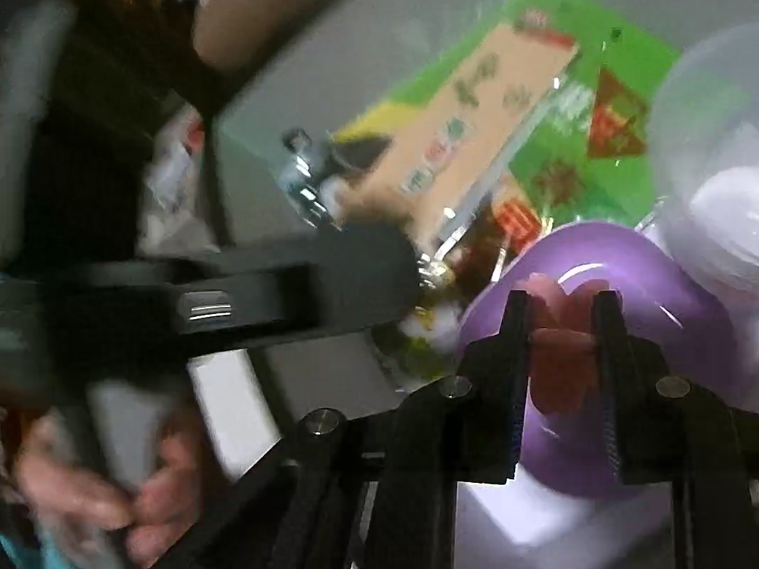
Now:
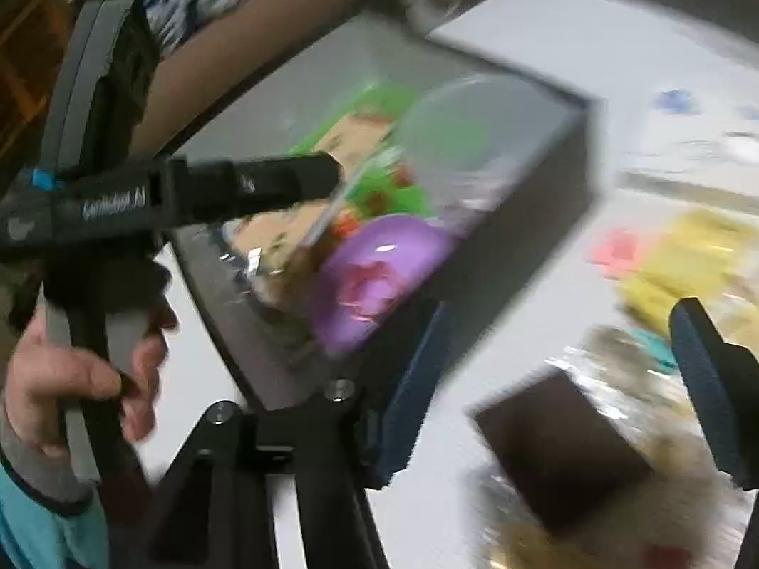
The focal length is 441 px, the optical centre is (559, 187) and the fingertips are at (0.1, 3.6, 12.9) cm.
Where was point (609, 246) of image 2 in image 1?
out of view
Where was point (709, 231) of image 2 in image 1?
out of view
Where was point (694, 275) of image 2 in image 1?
out of view
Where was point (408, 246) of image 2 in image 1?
[627, 277]
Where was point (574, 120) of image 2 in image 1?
out of view
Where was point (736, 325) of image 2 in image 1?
out of view
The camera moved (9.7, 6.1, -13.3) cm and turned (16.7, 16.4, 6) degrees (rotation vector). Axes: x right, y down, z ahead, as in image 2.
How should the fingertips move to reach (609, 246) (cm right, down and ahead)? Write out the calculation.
Same point in image 1: out of view, so can't triangulate
Depth by eye ≈ 34.7 cm
Right of the camera = (x - centre x) * depth / focal length = (609 - 559) * 34.7 / 441 = 3.9 cm
Down from the camera = (y - centre y) * depth / focal length = (246 - 187) * 34.7 / 441 = 4.6 cm
From the fingertips = (right, down, depth) - fingertips = (3.9, 4.6, 34.7) - (0.1, 3.6, 12.9) = (3.8, 1.0, 21.8) cm
If I closed now, would that point be between the fingertips? no
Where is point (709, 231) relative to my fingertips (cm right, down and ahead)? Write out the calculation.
Same point in image 1: out of view, so can't triangulate
Depth by eye ≈ 30.6 cm
Right of the camera ≈ 10.9 cm
Down from the camera ≈ 3.2 cm
From the fingertips = (right, down, depth) - fingertips = (10.9, 3.2, 30.6) - (0.1, 3.6, 12.9) = (10.8, -0.4, 17.7) cm
If I closed now, would that point be between the fingertips? no
